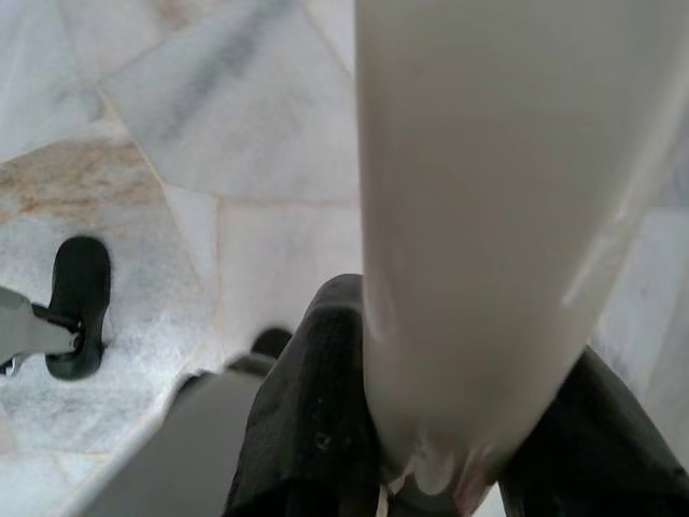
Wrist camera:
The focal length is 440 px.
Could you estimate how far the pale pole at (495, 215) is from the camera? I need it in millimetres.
66mm from the camera.

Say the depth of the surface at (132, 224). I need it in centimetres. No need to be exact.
I'd say 61cm.

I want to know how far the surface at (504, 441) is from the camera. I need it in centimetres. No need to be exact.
7cm from the camera.

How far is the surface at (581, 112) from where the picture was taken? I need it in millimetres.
Close to 63mm.

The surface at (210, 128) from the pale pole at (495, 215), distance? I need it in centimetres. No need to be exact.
That's roughly 61cm.

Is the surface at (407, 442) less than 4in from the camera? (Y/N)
Y

